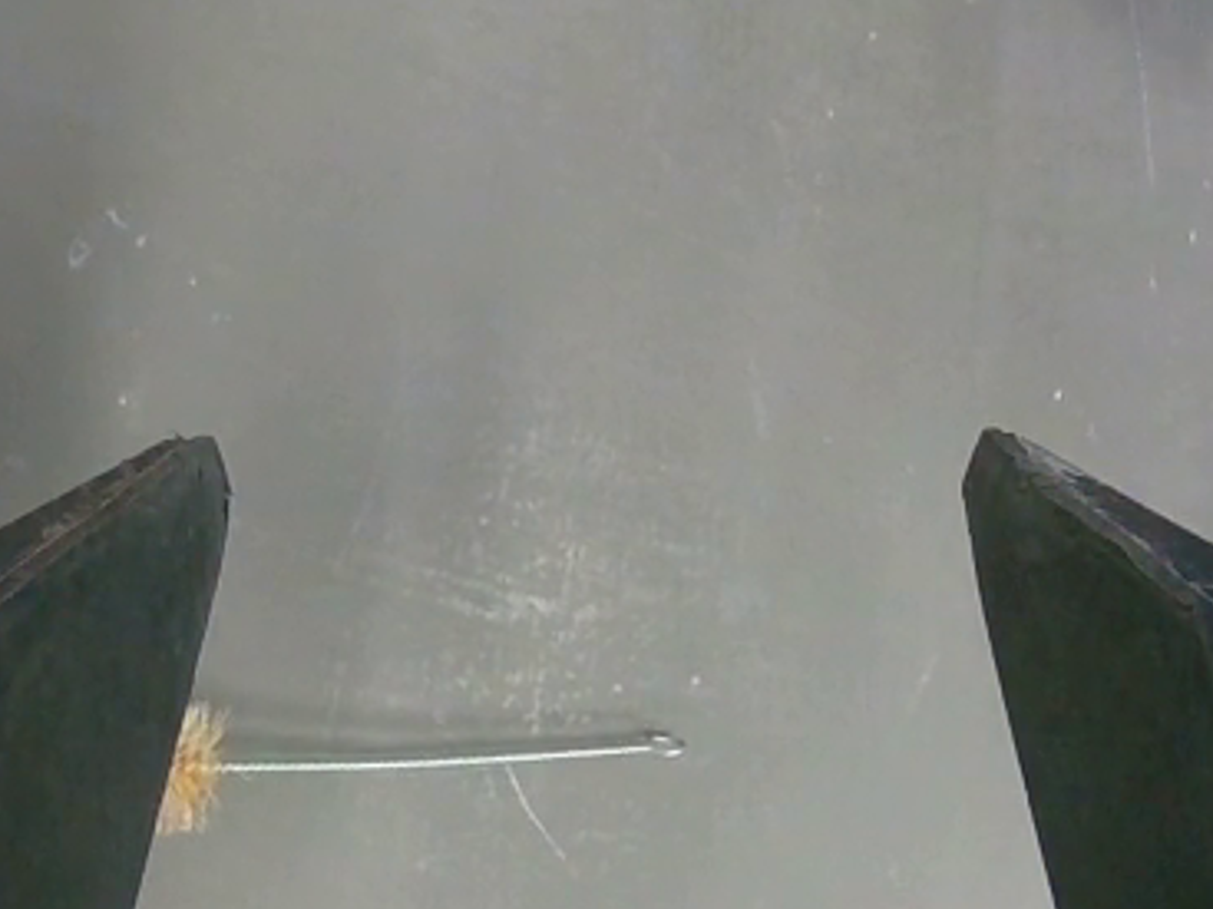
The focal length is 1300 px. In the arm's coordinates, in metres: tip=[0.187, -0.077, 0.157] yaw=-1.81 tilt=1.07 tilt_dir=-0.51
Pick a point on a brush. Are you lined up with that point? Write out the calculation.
Brush: pixel (649, 745)
Going straight down, the gripper lands at: (298, 477)
Gap right in the image ~ 0.085 m
Gap up in the image ~ -0.064 m
Image right, in the arm's axes = (cos(yaw), sin(yaw)) = (cos(-1.81), sin(-1.81)) = (-0.237, -0.972)
Image up, in the arm's axes = (-sin(yaw), cos(yaw)) = (0.972, -0.237)
Move = gap right * image right + gap up * image up = 0.085 * (-0.237, -0.972) + (-0.064) * (0.972, -0.237) = (-0.082, -0.067) m
New position = tip + move = (0.187, -0.077) + (-0.082, -0.067) = (0.105, -0.144) m
Length of the move = sqrt((-0.082)**2 + (-0.067)**2) = 0.106 m
Lined up (within 0.02 m)? 0.106 >= 0.02, so no
